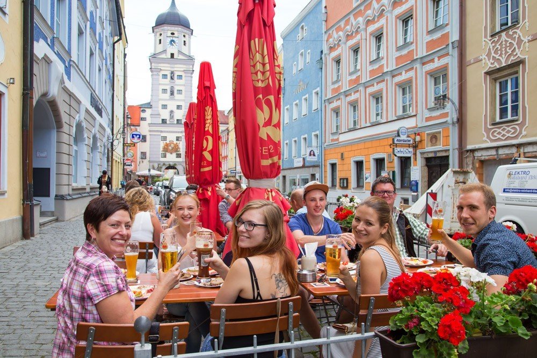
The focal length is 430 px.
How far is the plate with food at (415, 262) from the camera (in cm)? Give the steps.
Edge pixels: (402, 262), (433, 263)
Physical span: about 30.5 cm
Span in pixels = sqrt((433 - 402)^2 + (263 - 262)^2) = 31 px
Depth = focal length * physical span / span in pixels = 430 * 30.5 / 31 = 423.1 cm
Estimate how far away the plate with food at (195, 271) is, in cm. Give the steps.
Edge pixels: (182, 270), (215, 271)
Physical span: about 29.5 cm
Span in pixels = sqrt((215 - 182)^2 + (271 - 270)^2) = 33 px
Depth = focal length * physical span / span in pixels = 430 * 29.5 / 33 = 384.4 cm
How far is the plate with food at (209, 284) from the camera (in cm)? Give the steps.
Edge pixels: (194, 283), (223, 281)
Physical span: about 22.7 cm
Span in pixels = sqrt((223 - 194)^2 + (283 - 281)^2) = 29 px
Depth = focal length * physical span / span in pixels = 430 * 22.7 / 29 = 336.6 cm
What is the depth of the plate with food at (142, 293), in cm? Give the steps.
Edge pixels: (129, 288), (155, 287)
Physical span: about 18.6 cm
Span in pixels = sqrt((155 - 129)^2 + (288 - 287)^2) = 26 px
Depth = focal length * physical span / span in pixels = 430 * 18.6 / 26 = 307.6 cm
